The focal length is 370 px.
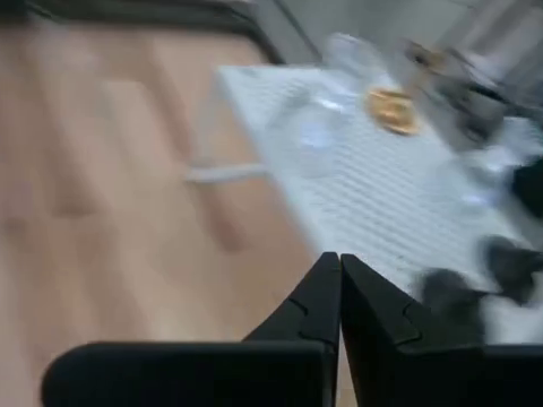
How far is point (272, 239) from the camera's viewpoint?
0.43m

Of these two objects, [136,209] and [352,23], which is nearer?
[136,209]

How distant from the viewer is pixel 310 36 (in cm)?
236.5

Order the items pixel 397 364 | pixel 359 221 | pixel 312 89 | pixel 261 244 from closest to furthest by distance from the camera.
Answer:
pixel 397 364 → pixel 359 221 → pixel 312 89 → pixel 261 244

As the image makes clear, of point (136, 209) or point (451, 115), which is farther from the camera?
point (451, 115)

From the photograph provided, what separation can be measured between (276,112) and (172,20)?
0.36 metres

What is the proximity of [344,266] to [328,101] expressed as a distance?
0.876 feet

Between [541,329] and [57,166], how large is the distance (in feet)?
1.52

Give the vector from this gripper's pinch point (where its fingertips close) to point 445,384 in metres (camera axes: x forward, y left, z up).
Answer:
(-0.067, 0.001, -0.002)

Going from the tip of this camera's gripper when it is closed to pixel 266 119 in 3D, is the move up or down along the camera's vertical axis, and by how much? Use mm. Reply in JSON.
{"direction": "up", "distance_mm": 87}

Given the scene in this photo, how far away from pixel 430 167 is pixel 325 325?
0.32 meters

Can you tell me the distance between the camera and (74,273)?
330 millimetres

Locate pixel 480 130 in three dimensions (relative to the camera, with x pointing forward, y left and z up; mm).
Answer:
(2568, -1535, 537)

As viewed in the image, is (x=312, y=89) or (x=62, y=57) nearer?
(x=312, y=89)

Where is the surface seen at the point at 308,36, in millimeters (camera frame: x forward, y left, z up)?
(2359, -241, 1075)

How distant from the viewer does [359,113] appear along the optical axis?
1.142 feet

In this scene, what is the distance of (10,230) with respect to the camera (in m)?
0.33

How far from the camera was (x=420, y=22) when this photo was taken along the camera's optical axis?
3.27 metres

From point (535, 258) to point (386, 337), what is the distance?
0.31m

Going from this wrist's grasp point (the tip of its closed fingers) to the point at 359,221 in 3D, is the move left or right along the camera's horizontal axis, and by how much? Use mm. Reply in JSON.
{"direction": "right", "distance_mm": 44}

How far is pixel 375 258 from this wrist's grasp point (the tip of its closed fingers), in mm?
155

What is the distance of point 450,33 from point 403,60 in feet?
2.70

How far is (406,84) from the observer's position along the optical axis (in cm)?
255.4

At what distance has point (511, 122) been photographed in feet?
0.93

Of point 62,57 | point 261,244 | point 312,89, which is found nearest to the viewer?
point 312,89

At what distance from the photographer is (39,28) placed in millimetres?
470

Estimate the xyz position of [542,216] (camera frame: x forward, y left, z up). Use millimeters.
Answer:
(2272, -1800, -86)
